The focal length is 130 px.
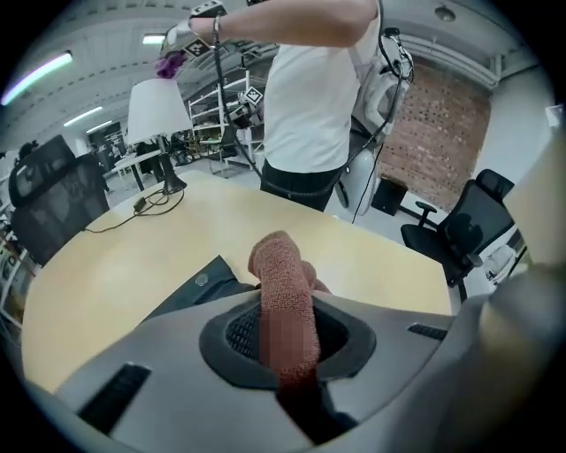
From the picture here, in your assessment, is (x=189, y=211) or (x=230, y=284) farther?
(x=189, y=211)

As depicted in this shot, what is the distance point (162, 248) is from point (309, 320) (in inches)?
11.88

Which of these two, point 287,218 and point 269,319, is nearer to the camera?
point 269,319

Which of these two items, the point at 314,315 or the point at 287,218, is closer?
the point at 314,315

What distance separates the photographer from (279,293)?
77 millimetres

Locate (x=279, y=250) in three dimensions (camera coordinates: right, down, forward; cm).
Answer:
(-0.2, 2.0, 9.9)

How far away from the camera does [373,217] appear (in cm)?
170.3

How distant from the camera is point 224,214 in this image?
0.31 metres

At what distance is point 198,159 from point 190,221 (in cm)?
457.5

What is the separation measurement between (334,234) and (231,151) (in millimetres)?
2865

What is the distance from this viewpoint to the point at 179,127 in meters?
0.29

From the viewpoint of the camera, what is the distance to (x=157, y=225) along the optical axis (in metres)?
0.27

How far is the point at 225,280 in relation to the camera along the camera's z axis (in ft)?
0.55

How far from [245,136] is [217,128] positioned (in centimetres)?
120.7

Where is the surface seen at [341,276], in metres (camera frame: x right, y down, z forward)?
(0.096, 0.085, 0.198)

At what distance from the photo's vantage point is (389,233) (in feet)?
4.79

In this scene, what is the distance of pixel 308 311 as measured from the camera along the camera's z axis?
0.07 meters

